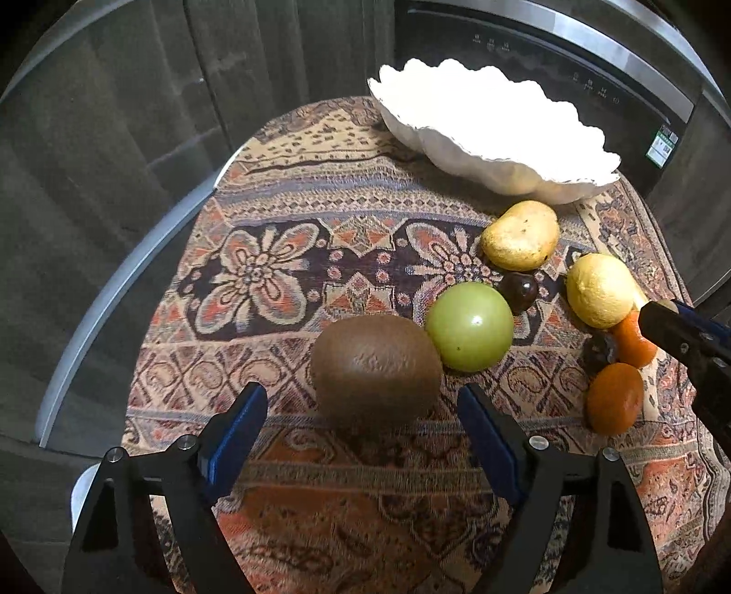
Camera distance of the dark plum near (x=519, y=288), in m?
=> 0.161 metres
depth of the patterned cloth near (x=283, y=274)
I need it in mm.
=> 189 millimetres
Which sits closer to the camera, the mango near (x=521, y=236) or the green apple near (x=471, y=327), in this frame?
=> The green apple
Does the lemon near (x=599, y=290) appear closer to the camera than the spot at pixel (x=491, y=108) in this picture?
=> Yes
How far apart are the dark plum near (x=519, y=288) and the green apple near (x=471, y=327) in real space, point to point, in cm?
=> 6.2 centimetres
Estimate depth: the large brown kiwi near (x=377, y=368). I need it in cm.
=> 11.7 centimetres
